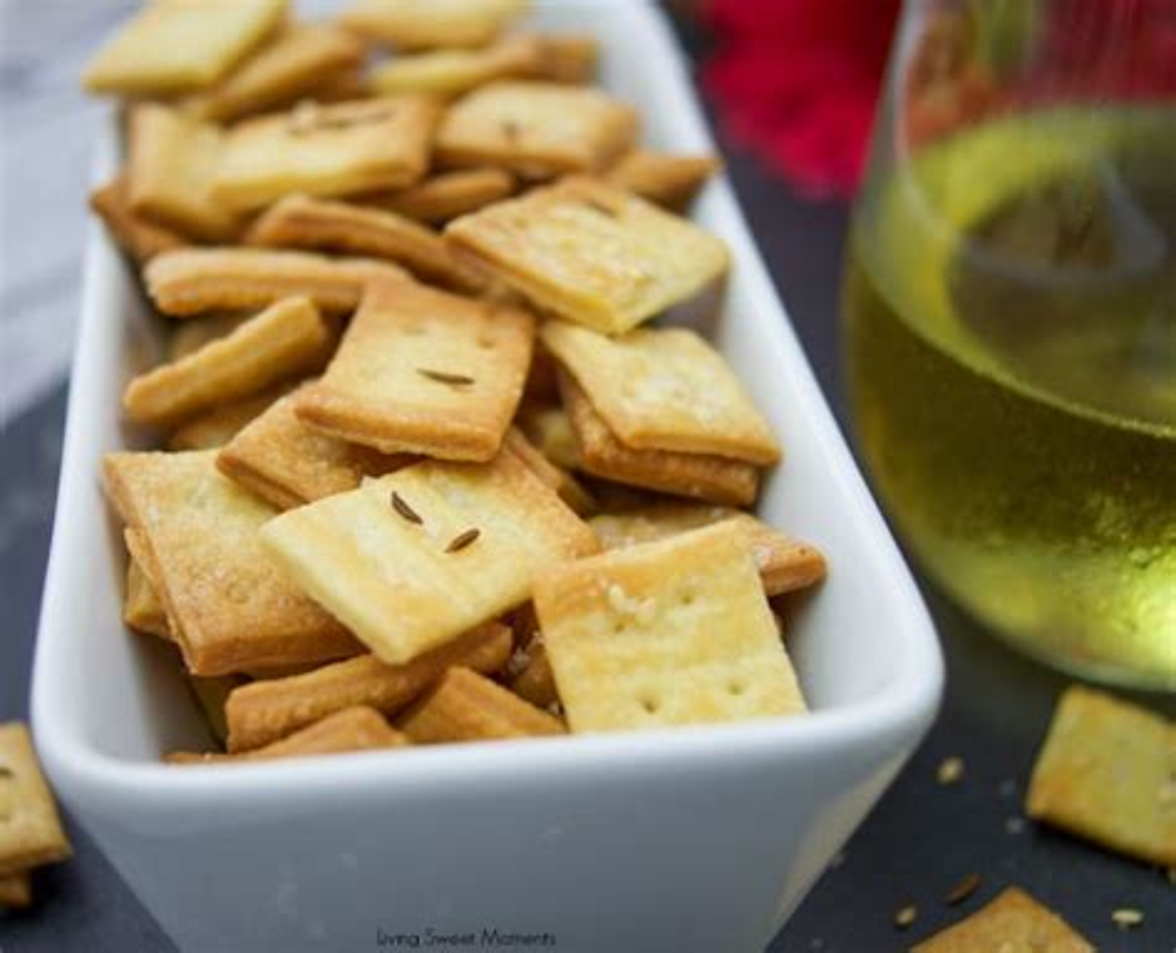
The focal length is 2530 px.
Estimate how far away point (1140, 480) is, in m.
0.33
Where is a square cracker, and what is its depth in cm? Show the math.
Pixel: (427, 549)
Edge pixels: (291, 574), (584, 524)
Size in pixels = √((584 − 291)² + (574 − 524)²) = 297 px
Actual size ≈ 3.5 cm
Distance = focal length × actual size ÷ size in pixels = 2530 × 3.5 ÷ 297 = 29.8 cm
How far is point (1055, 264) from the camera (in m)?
0.35
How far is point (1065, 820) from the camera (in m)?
0.34
